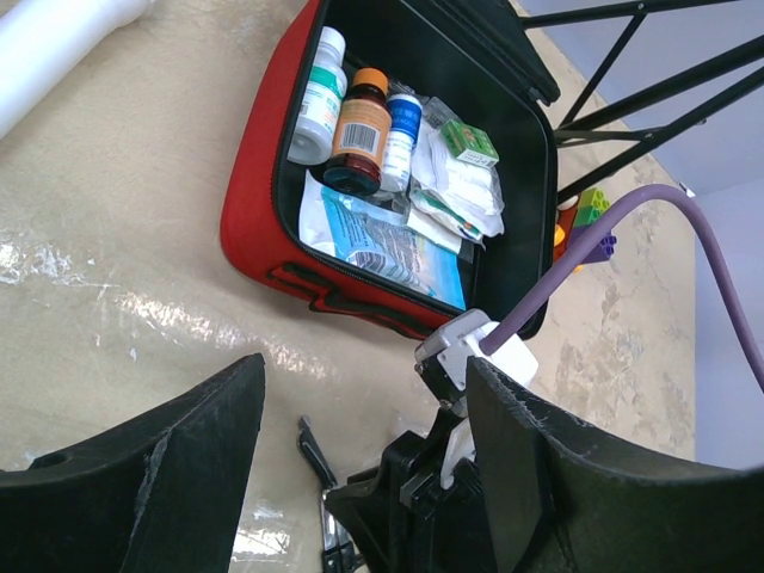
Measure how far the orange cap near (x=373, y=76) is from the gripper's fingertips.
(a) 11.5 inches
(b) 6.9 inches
(a) 11.5 inches
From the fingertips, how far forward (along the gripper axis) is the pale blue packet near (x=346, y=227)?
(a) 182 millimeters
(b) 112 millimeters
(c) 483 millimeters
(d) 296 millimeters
(a) 182 millimeters
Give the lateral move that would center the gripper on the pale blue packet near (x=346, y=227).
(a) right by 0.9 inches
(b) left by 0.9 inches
(b) left by 0.9 inches
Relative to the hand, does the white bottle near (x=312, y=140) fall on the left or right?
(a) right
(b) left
(b) left
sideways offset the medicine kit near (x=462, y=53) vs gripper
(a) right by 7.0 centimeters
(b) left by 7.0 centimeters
(a) right by 7.0 centimeters
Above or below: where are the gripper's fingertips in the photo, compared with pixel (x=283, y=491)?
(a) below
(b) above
(b) above
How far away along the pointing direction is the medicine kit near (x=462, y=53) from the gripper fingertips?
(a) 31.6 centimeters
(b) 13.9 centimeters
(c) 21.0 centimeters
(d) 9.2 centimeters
(a) 31.6 centimeters
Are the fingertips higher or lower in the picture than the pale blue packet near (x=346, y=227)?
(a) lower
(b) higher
(a) lower
